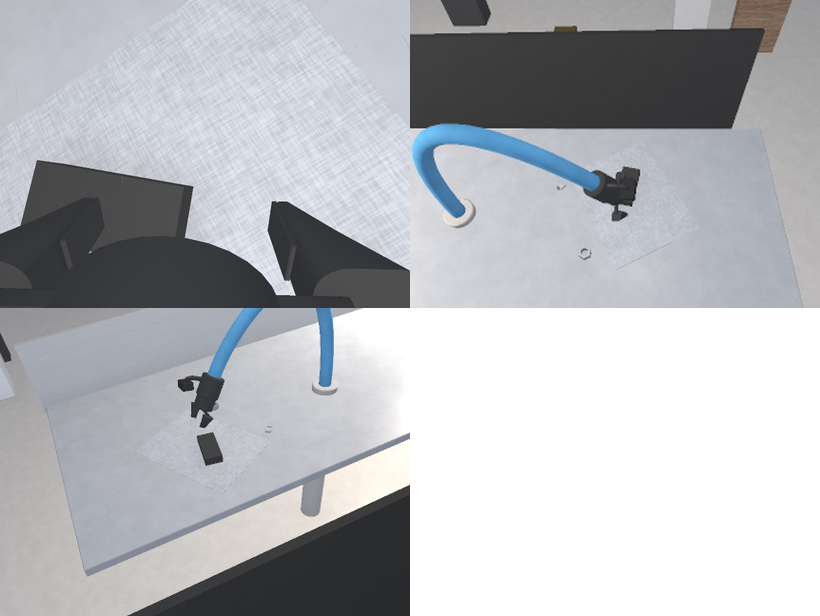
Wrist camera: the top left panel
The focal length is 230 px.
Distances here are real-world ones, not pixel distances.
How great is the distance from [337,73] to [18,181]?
28.3 cm

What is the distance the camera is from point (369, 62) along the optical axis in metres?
0.17

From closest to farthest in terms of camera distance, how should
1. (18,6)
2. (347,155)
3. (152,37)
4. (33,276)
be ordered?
(33,276) < (347,155) < (152,37) < (18,6)

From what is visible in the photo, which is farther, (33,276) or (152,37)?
(152,37)

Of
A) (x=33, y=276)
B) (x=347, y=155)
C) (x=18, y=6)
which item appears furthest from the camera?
(x=18, y=6)

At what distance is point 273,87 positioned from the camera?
0.18 metres

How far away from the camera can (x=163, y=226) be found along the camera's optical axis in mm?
150

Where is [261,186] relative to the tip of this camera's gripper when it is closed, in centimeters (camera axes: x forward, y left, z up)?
(6.0, -5.1, 0.4)

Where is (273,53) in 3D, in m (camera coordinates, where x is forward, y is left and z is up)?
(0.181, -0.054, 0.079)

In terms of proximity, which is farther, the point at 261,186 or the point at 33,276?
the point at 261,186

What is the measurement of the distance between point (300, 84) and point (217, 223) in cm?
12.1

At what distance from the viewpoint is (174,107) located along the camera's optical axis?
7.51 inches

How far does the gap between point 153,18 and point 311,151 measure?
0.18 m

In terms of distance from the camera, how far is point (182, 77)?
19.3 centimetres

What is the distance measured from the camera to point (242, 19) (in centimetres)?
19.0

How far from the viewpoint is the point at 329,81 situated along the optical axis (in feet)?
0.56

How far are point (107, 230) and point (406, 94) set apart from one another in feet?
0.74

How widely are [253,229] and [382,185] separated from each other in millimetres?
91

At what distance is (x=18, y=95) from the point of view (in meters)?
0.23

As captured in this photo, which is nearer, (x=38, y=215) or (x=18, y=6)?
(x=38, y=215)

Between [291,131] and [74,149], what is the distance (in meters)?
0.18

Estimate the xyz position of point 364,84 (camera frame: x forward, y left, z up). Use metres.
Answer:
(0.165, -0.114, 0.050)

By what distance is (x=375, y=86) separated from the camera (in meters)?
0.16

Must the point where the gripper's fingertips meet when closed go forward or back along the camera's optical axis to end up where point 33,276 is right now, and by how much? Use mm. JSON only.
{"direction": "back", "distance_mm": 40}

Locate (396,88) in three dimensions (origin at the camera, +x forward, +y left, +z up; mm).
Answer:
(161, -134, 46)

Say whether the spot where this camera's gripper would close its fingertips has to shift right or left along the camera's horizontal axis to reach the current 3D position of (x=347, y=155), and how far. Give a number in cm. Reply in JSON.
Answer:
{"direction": "right", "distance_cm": 10.8}

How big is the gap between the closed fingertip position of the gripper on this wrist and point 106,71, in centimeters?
16.4
